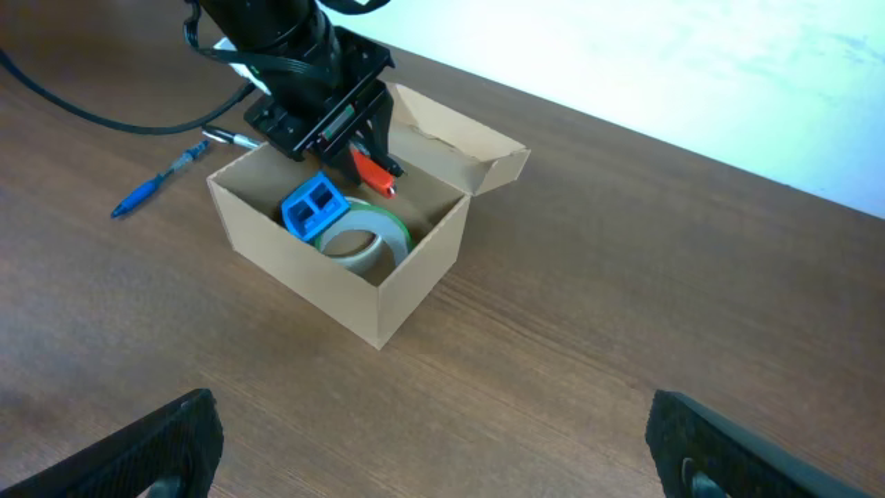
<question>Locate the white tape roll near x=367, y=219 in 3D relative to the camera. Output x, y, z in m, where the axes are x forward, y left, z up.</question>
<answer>[0.420, 0.067, 0.026]</answer>
